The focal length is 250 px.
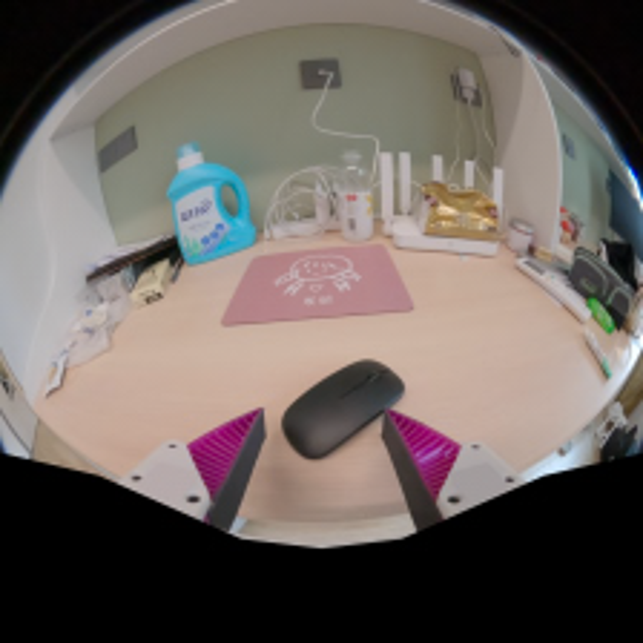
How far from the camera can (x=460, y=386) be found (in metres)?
0.21

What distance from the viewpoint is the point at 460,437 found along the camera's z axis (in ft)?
0.57

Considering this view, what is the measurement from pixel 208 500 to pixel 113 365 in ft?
1.19

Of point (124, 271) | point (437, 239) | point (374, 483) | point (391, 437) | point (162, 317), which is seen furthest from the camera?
point (124, 271)

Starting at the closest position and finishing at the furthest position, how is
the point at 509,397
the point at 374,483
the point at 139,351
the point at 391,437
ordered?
the point at 391,437
the point at 374,483
the point at 509,397
the point at 139,351

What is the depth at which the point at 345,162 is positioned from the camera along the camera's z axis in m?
0.40

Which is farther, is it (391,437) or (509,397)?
(509,397)

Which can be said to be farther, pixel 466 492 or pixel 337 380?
pixel 337 380

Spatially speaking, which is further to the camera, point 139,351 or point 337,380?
point 139,351

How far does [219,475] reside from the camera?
84 millimetres

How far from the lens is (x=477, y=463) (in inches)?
3.08

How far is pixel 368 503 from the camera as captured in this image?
0.14 meters

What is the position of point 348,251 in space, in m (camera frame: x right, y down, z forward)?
(0.050, -0.130, 0.456)

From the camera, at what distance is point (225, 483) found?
78 mm

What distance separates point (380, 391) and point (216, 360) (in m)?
0.19

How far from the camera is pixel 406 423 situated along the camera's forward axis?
0.13m

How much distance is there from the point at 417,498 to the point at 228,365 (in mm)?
242

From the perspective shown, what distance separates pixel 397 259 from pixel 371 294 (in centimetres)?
11.8

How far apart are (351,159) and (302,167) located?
0.17 metres

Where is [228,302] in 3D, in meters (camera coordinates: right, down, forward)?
(-0.145, -0.028, 0.370)

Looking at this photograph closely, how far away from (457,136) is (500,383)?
1.941ft

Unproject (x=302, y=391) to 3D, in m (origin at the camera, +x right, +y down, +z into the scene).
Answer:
(-0.018, 0.068, 0.234)

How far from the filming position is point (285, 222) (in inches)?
22.21
